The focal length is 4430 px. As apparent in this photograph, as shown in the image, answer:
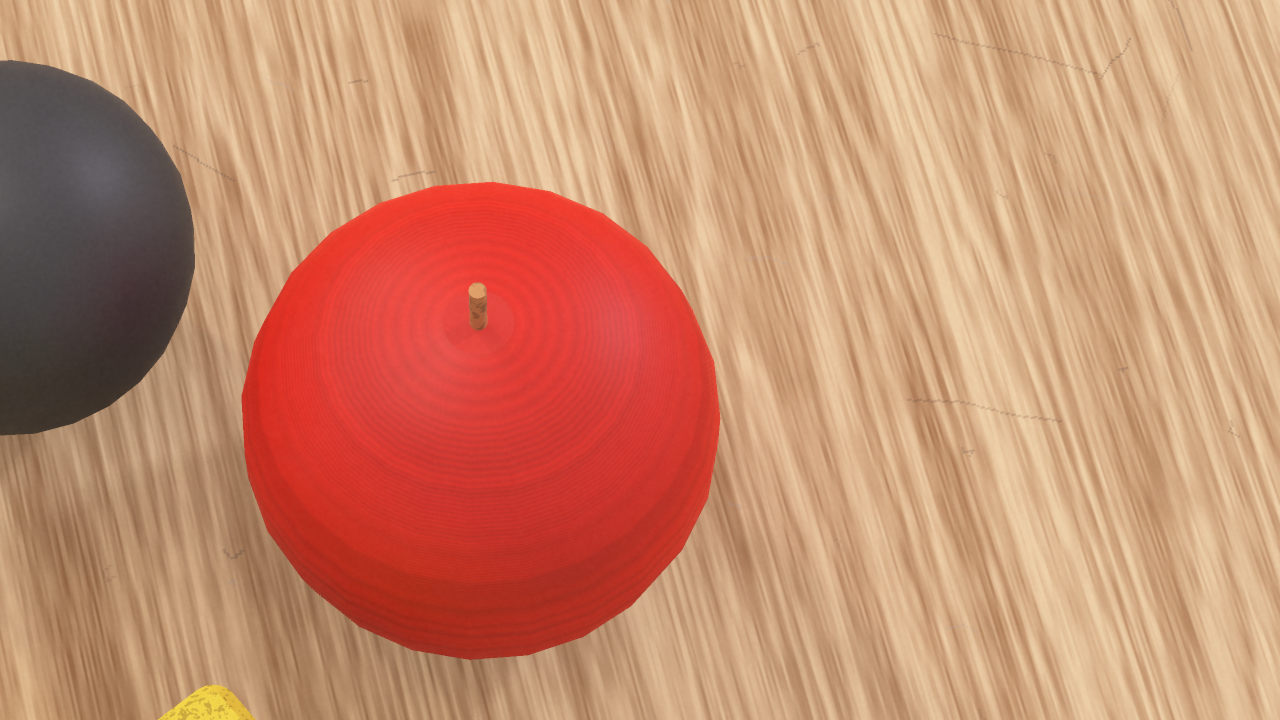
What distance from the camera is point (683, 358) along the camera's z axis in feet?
2.094

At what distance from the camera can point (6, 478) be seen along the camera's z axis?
684mm

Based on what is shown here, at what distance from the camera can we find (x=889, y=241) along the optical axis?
705 millimetres

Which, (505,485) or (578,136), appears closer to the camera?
(505,485)

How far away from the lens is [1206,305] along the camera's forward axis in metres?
0.701

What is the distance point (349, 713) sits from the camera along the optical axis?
0.668 m

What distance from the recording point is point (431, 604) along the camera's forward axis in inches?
24.88

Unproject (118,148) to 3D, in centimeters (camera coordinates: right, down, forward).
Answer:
(-7.7, -3.1, 65.4)

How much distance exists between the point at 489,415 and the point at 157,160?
75mm

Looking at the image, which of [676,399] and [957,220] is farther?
[957,220]

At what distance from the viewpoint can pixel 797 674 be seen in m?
0.673

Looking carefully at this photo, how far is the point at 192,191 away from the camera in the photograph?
2.318 feet

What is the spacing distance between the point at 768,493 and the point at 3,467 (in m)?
0.118

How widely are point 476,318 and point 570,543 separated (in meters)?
0.035

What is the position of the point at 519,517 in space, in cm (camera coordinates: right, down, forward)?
(-1.7, 2.2, 62.3)

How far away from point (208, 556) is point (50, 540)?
0.024 m

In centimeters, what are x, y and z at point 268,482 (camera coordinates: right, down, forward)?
(-5.4, 1.8, 63.8)

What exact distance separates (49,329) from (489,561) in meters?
0.076

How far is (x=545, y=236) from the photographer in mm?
636

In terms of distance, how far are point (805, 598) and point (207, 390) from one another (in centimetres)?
9.9
